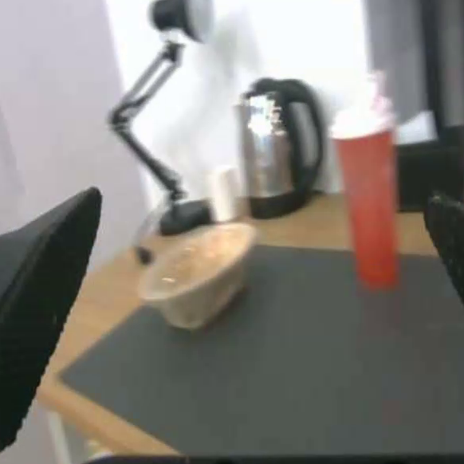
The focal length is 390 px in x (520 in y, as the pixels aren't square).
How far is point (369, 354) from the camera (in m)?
0.443
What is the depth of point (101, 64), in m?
1.301
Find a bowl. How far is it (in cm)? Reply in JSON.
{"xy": [217, 272], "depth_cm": 54.8}
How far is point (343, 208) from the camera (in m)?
0.856
